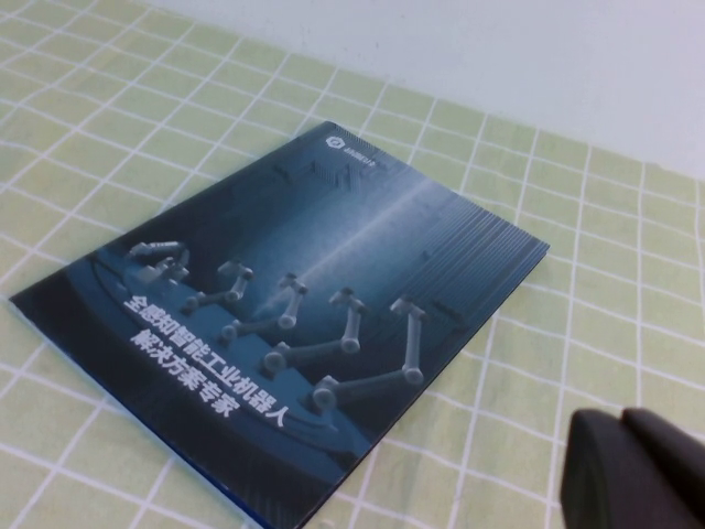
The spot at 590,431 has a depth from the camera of 0.107 m.
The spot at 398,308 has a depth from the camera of 0.429 m.
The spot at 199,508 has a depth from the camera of 0.324 m.
